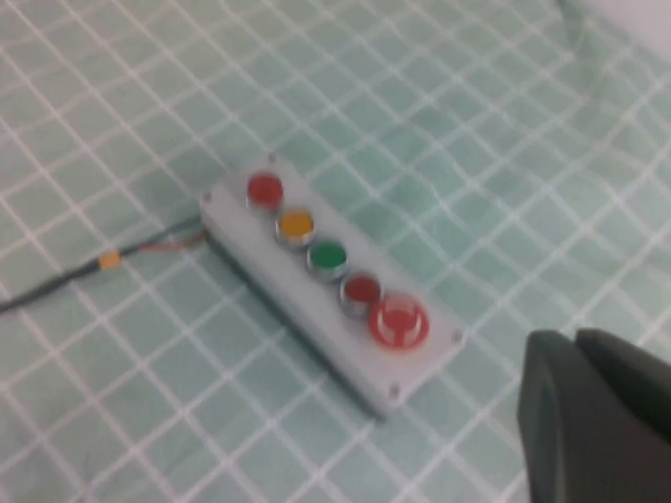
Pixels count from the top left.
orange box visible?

no

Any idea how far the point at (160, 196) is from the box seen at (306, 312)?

18.2cm

